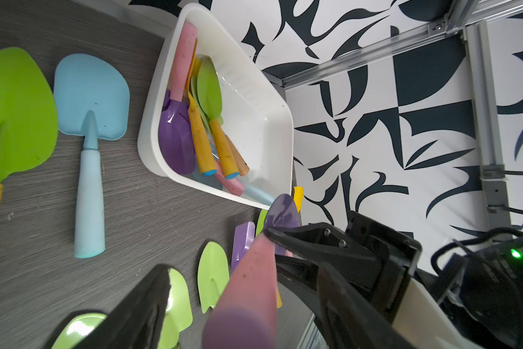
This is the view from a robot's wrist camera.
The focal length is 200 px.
The lateral correction needed for the white storage box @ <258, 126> is to the right.
The lateral correction needed for the pink handle @ <185, 46> is to the left.
In the tool frame, the up-or-down offset from the tool line to the pink handle @ <185, 46> is 94 mm up.
